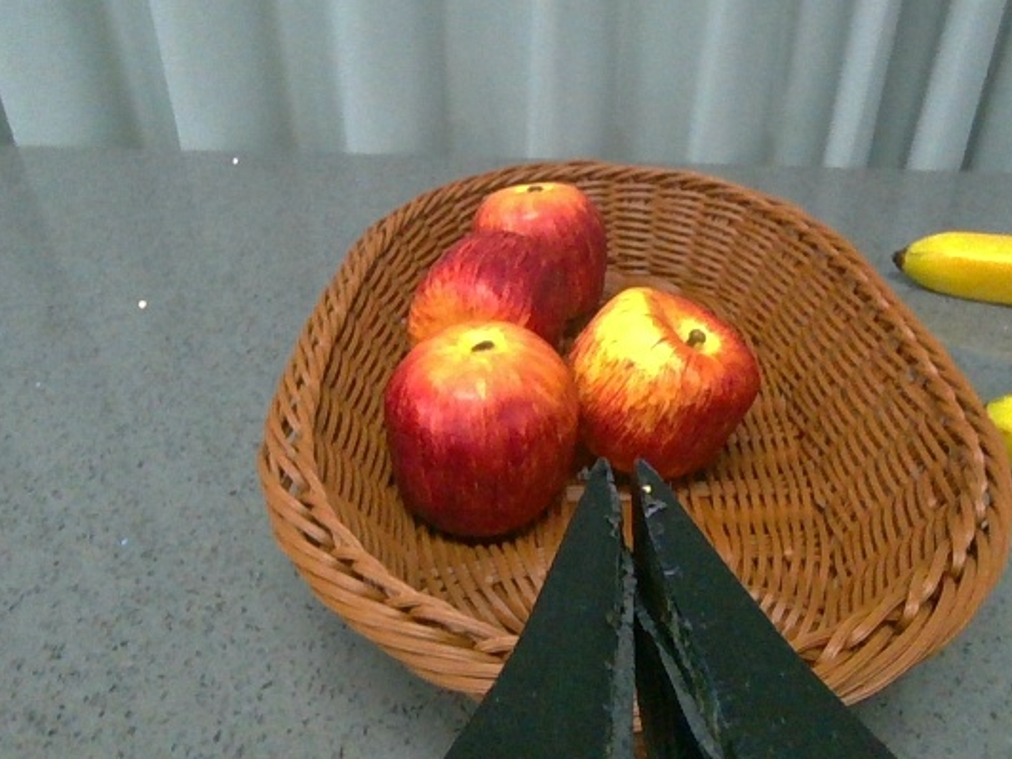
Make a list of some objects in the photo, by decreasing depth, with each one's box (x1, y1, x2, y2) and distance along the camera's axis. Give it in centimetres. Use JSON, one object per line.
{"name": "red apple", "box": [472, 183, 607, 318], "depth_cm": 35.1}
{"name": "red apple", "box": [407, 230, 569, 344], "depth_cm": 30.2}
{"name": "red apple", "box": [569, 287, 761, 479], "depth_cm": 25.7}
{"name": "red apple", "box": [384, 321, 578, 538], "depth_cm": 23.5}

